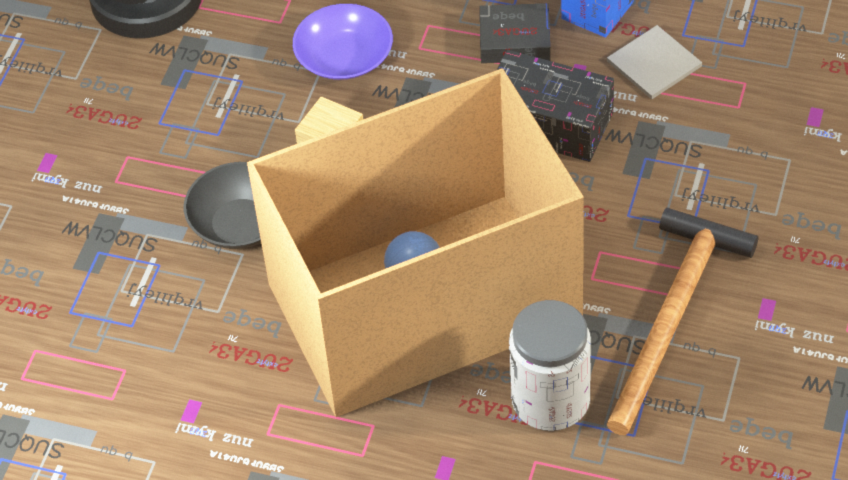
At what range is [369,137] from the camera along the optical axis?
2.477 metres

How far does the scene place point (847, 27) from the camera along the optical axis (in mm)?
2798

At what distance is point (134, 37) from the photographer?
111.89 inches

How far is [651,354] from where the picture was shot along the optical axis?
2.488m

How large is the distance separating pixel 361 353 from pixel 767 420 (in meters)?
0.444

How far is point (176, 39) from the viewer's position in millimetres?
2844

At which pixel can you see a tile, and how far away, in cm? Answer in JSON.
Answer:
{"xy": [654, 62], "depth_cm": 277.0}

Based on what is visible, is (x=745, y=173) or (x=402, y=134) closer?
(x=402, y=134)

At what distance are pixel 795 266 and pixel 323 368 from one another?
55.6 cm

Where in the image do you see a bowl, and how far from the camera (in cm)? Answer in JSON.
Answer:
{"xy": [223, 207], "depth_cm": 267.1}

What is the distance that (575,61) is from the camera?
9.144 feet

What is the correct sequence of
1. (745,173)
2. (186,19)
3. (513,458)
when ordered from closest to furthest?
(513,458) → (745,173) → (186,19)

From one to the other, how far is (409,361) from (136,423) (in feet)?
1.012

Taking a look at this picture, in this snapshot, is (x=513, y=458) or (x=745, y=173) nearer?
(x=513, y=458)

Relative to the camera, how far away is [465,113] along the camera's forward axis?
251.6cm

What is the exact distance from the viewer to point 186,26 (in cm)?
285.6

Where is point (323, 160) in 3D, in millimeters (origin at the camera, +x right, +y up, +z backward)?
(-109, 86, -2473)

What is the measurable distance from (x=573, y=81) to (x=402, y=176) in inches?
10.46

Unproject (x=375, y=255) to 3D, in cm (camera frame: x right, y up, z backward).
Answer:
(-5.6, -1.8, -261.8)
